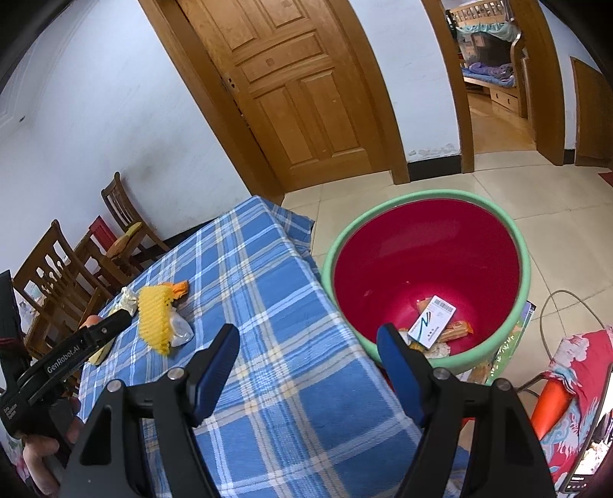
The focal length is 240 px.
3D distance between the spot at pixel (249, 454) and the spot at pixel (241, 293) ... 17.9 cm
the spot at pixel (483, 133) range from camera ... 135.9 cm
depth of the spot at pixel (241, 293) ... 27.0 cm
nearer to lens (the spot at pixel (401, 307) / the spot at pixel (263, 392)) ... the spot at pixel (263, 392)
